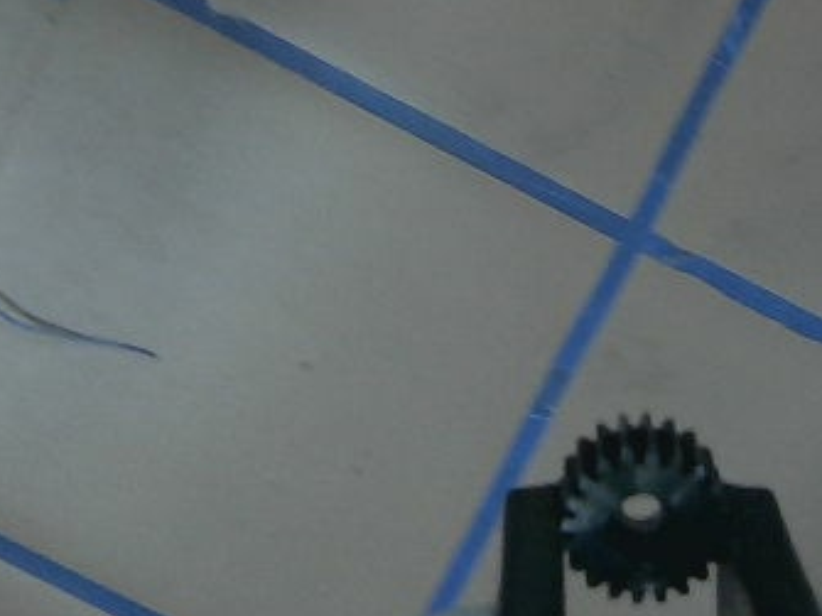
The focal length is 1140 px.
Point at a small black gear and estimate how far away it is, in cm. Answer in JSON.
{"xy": [639, 492], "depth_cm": 14.8}
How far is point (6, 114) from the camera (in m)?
0.460
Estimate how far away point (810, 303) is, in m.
0.463
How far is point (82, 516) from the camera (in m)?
0.477
